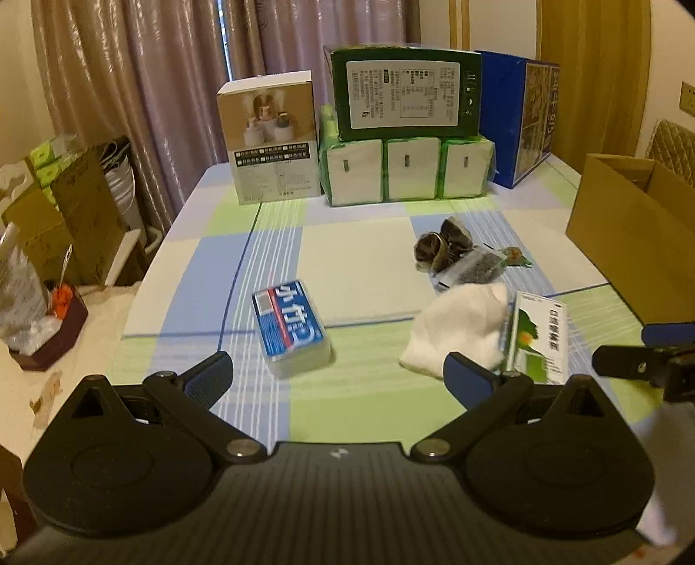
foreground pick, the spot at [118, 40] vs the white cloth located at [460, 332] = white cloth located at [460, 332]
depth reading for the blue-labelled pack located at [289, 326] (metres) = 0.270
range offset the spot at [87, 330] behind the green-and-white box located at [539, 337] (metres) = 0.433
